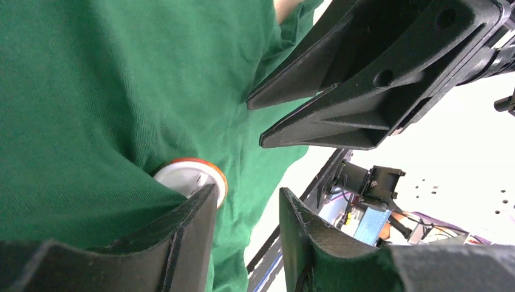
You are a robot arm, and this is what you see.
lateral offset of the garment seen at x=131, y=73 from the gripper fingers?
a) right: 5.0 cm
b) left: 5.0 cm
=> b) left: 5.0 cm
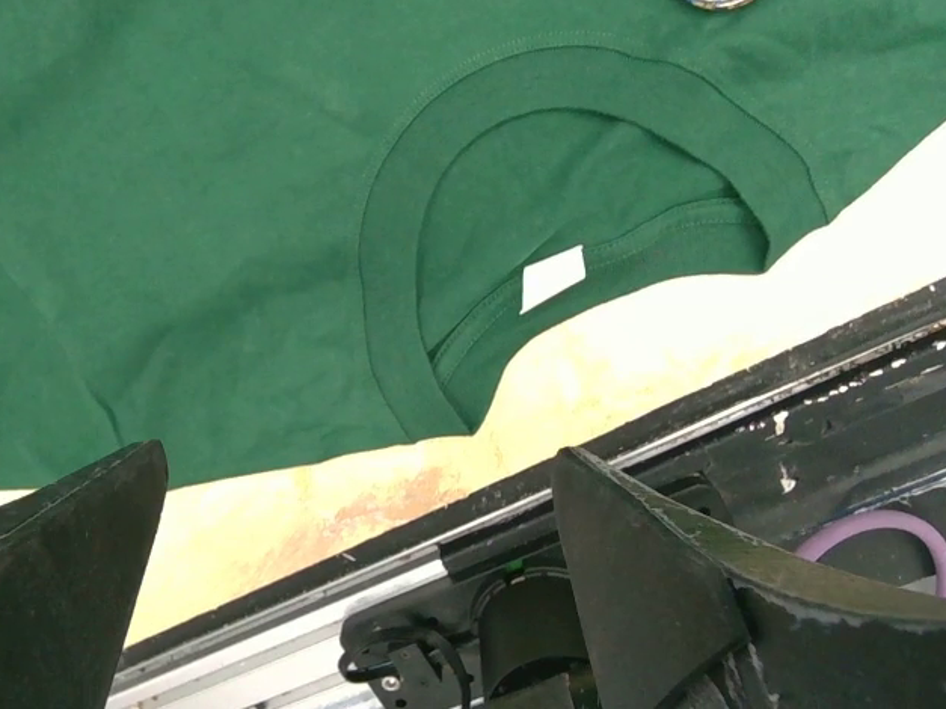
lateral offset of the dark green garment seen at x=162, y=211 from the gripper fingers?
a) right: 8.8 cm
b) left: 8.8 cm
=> b) left: 8.8 cm
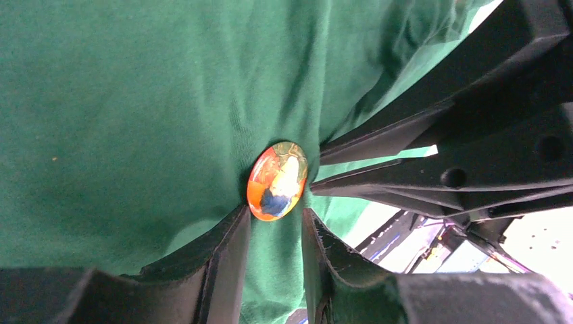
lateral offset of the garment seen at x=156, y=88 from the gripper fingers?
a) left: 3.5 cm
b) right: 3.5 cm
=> a) left: 3.5 cm
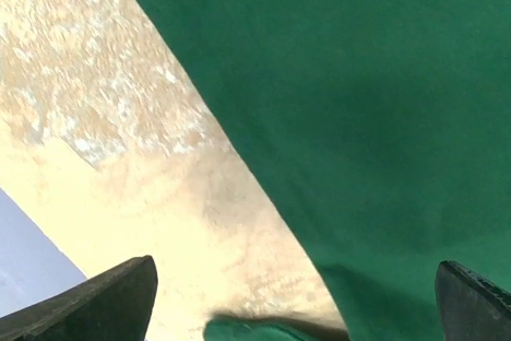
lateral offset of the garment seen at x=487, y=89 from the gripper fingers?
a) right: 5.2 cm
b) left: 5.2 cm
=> a) right: 5.2 cm
